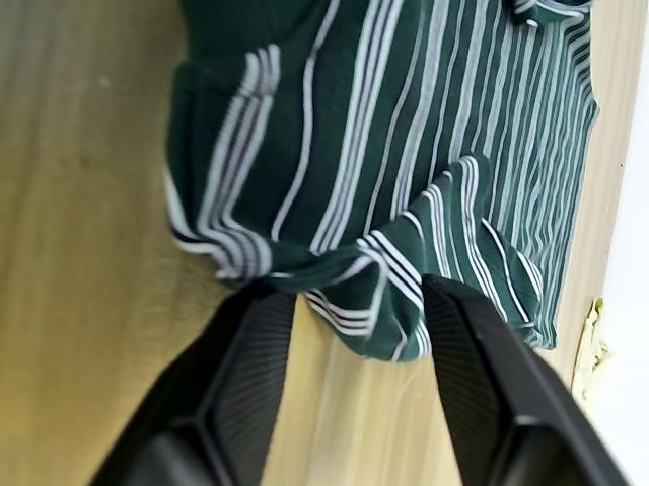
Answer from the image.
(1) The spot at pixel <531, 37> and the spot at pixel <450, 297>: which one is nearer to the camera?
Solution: The spot at pixel <450, 297>.
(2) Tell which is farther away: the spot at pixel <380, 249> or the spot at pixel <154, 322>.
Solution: The spot at pixel <380, 249>.
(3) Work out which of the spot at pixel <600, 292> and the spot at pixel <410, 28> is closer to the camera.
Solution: The spot at pixel <410, 28>.
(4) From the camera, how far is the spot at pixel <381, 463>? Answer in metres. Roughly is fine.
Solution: 0.18 m.
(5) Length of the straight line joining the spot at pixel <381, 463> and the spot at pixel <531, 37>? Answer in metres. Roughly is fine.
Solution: 0.31 m.
